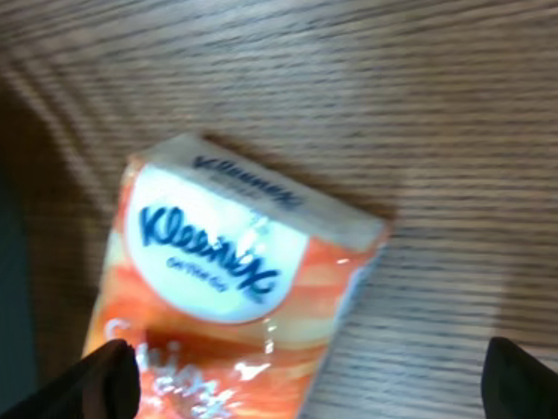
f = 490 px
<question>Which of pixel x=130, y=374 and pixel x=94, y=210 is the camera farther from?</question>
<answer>pixel x=94, y=210</answer>
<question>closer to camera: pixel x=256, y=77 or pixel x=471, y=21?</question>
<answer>pixel x=471, y=21</answer>
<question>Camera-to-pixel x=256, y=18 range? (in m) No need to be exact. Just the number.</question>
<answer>0.11</answer>
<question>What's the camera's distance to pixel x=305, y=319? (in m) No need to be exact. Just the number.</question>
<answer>0.09</answer>
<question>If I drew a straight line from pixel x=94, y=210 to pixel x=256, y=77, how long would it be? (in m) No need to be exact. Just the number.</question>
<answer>0.06</answer>
